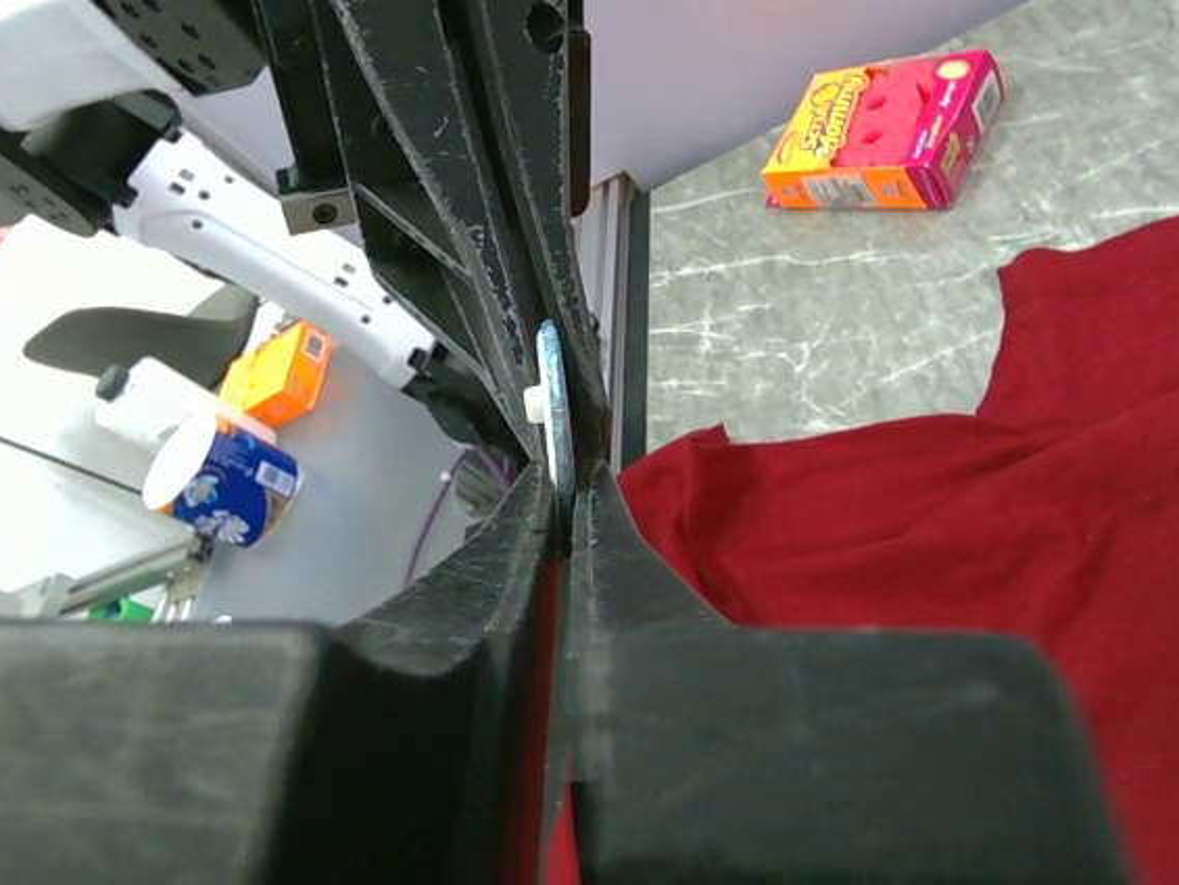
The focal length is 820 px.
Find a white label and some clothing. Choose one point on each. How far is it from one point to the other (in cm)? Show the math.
White label: pixel (829, 190), depth: about 58.2 cm
Clothing: pixel (1071, 518), depth: about 37.7 cm
Offset across the image: about 20.6 cm
Depth offset = 58.2 - 37.7 = 20.5 cm
Total distance = sqrt(offset across the image^2 + depth offset^2) = sqrt(20.6^2 + 20.5^2) = 29.1 cm
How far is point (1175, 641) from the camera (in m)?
0.335
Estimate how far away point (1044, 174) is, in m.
0.506
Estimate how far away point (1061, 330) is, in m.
0.434
